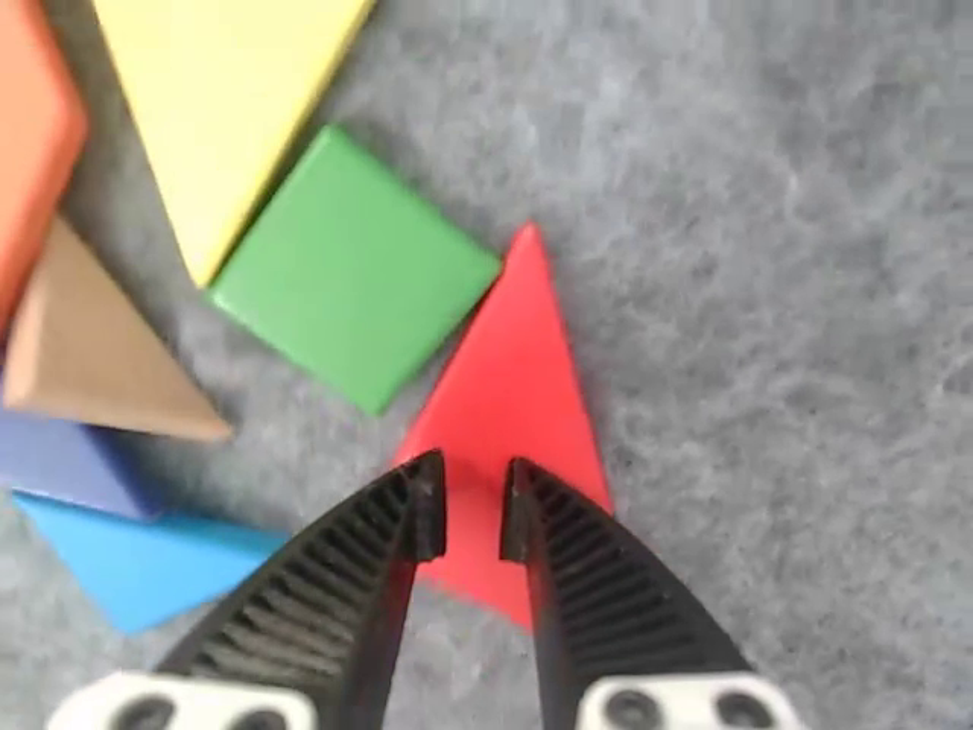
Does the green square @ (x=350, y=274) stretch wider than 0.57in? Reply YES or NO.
YES.
